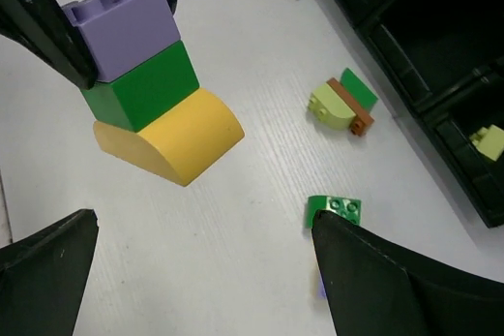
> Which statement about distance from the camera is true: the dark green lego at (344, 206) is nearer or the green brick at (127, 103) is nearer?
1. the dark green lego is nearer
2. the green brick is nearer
2
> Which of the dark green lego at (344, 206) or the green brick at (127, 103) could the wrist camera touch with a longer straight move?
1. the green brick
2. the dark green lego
2
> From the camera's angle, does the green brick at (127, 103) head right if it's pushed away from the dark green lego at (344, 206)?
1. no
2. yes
1
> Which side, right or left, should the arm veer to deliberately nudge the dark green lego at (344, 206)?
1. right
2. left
1
